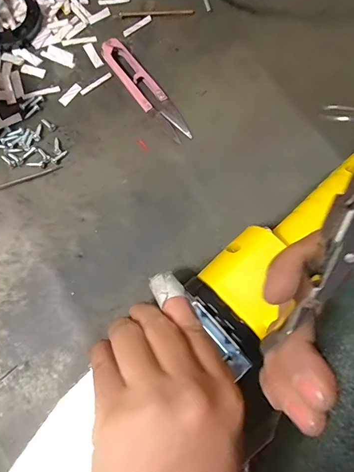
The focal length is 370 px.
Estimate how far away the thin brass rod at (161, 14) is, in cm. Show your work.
Opposite edges: (119, 15), (195, 12)
Actual size ≈ 6.5 cm
Size in the image = √((195 − 119)² + (15 − 12)²) = 76 px
Depth = focal length × actual size ÷ size in the image = 370 × 6.5 ÷ 76 = 31.6 cm
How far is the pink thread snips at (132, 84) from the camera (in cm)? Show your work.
Opposite edges: (107, 39), (189, 139)
Actual size ≈ 10.3 cm
Size in the image = √((189 − 107)² + (139 − 39)²) = 129 px
Depth = focal length × actual size ÷ size in the image = 370 × 10.3 ÷ 129 = 29.5 cm
